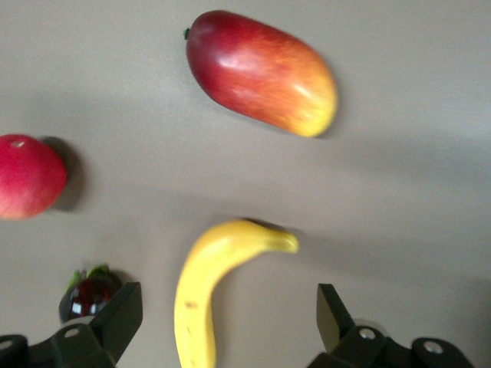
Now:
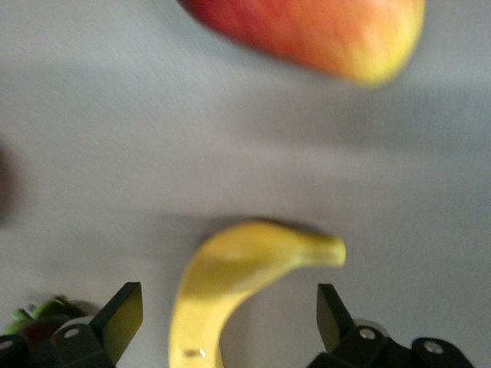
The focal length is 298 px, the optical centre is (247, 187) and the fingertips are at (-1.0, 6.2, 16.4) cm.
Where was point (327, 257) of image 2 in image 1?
[285, 247]
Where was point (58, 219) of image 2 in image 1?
[110, 210]
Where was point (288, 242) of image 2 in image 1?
[258, 235]
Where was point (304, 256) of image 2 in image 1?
[268, 244]
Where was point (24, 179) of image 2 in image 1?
[91, 180]
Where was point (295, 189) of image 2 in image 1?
[269, 200]
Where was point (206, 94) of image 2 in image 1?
[215, 135]
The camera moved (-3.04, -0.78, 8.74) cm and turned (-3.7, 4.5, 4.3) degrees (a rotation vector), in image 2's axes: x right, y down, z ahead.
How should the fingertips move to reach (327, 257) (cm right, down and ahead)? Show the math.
Same point in image 1: (285, 247)
Lens distortion: small
Corrected for the turn = (285, 247) rotated by (3.7, -4.5, -4.3) degrees = (265, 225)
Shift in x = 265 − 327 = -62 px
Pixels from centre = 265 − 247 = 18 px
Depth = (focal length × move right − pixels from centre × move ahead) ÷ shift = (298 × (-3.04) − 18 × 8.74) ÷ (-62) = (-905.92 − 157.32) ÷ (-62) = -1063.24 ÷ (-62) = 17.1 cm
Right of the camera = (x − centre x) × depth ÷ focal length = (327 − 247) × 17.1 ÷ 298 = 4.6 cm
Down from the camera = (y − centre y) × depth ÷ focal length = (257 − 187) × 17.1 ÷ 298 = 4.0 cm
From the fingertips = (right, down, depth) − fingertips = (4.6, 4.0, 17.1) − (-1.0, 6.2, 16.4) = (5.6, -2.2, 0.7) cm
Between the fingers? no
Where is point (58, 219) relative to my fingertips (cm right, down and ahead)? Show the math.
Same point in image 1: (110, 210)
Lens distortion: small
Corrected for the turn = (110, 210) rotated by (3.7, -4.5, -4.3) degrees = (83, 203)
Shift in x = 83 − 58 = 25 px
Pixels from centre = 83 − 247 = -164 px
Depth = (focal length × move right − pixels from centre × move ahead) ÷ shift = (298 × (-3.04) − (-164) × 8.74) ÷ 25 = (-905.92 − (-1433.36)) ÷ 25 = 527.44 ÷ 25 = 21.1 cm
Right of the camera ≈ -13.6 cm
Down from the camera ≈ 2.3 cm
From the fingertips = (right, down, depth) − fingertips = (-13.6, 2.3, 21.1) − (-1.0, 6.2, 16.4) = (-12.6, -3.9, 4.7) cm
Between the fingers? no
